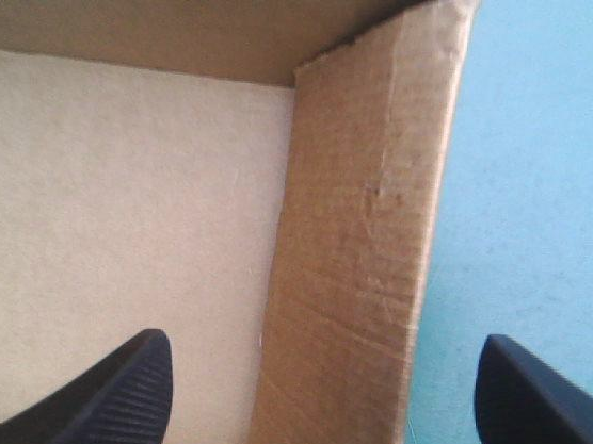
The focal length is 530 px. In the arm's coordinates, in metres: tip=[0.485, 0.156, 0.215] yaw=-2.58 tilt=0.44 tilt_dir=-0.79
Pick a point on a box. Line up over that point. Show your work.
Box: pixel (135, 181)
Where the gripper would land: (335, 343)
Error right in the image: about -0.101 m
Error up in the image: about 0.063 m
Image right, in the arm's axes = (cos(yaw), sin(yaw)) = (cos(-2.58), sin(-2.58)) = (-0.846, -0.533)
Image up, in the arm's axes = (-sin(yaw), cos(yaw)) = (0.533, -0.846)
Move = error right * image right + error up * image up = -0.101 * (-0.846, -0.533) + 0.063 * (0.533, -0.846) = (0.119, 0.001) m
Target = tip + move = (0.485, 0.156) + (0.119, 0.001) = (0.604, 0.157) m
Length of the move = sqrt(0.119^2 + 0.001^2) = 0.119 m
Lined up already (within 0.02 m)? 0.119 >= 0.02, so no
